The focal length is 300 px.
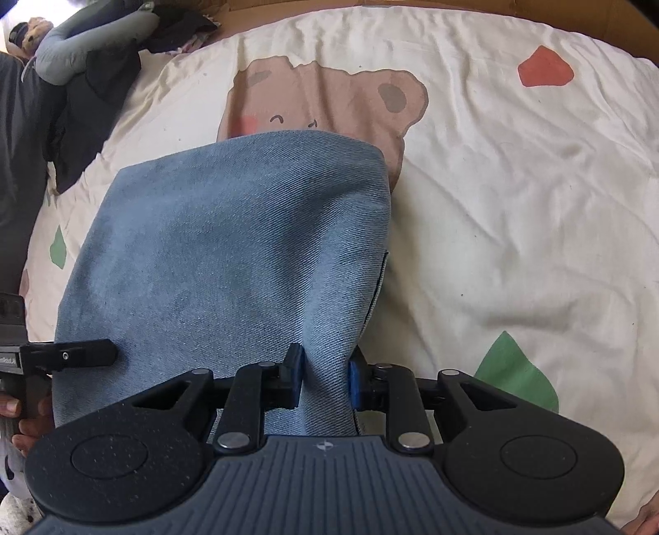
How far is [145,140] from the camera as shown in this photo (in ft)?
1.01

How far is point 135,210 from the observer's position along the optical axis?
204mm

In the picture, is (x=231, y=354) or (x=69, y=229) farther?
(x=69, y=229)

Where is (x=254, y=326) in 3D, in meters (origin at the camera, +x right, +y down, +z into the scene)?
(-0.036, 0.022, 0.154)

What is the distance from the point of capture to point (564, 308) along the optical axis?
0.15 m

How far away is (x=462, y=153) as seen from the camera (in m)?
0.19

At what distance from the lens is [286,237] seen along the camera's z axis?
15.6 centimetres

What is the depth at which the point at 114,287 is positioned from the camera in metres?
0.19

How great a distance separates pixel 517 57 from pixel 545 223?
181 mm

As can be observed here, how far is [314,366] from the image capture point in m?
0.13

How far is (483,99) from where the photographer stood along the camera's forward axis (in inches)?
7.53

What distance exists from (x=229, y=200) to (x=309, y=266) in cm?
6.5

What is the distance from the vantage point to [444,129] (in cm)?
19.7

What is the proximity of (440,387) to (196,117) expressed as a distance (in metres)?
0.34

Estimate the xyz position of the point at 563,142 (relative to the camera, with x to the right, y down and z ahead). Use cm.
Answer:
(18.2, -10.9, 16.4)

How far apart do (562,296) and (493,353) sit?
0.192ft

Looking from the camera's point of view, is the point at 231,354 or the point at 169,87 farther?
the point at 169,87

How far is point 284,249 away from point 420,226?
0.09 meters

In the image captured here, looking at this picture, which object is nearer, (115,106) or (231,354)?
(231,354)

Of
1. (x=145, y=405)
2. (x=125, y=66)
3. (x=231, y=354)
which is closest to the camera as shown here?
(x=145, y=405)

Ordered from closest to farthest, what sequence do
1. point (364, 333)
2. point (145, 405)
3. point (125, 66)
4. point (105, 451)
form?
point (105, 451) < point (145, 405) < point (364, 333) < point (125, 66)

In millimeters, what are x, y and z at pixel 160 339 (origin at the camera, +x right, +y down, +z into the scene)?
(-104, 35, 173)

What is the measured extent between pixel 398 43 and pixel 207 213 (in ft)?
0.81
